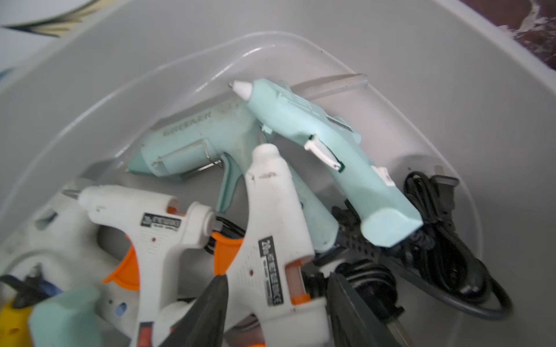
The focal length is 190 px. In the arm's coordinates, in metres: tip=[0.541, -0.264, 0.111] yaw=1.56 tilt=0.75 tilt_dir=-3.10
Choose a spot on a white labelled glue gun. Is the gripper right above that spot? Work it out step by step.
White labelled glue gun: at (270, 225)
Where the gripper would land: (277, 282)
Offset right in the image ≈ -0.004 m
Offset up in the image ≈ 0.025 m
Image right, in the arm's axes = (cos(yaw), sin(yaw)) = (cos(1.56), sin(1.56)) = (0.011, 1.000)
Image up, in the arm's axes = (-sin(yaw), cos(yaw)) = (-1.000, 0.011)
Move = offset right × image right + offset up × image up = -0.004 × (0.011, 1.000) + 0.025 × (-1.000, 0.011) = (-0.025, -0.004) m
New position = tip + move = (0.541, -0.264) + (-0.025, -0.004) = (0.516, -0.268) m
Length of the move = √((-0.025)² + (-0.004)²) = 0.025 m
Lined up (within 0.02 m)? 0.025 ≥ 0.02, so no
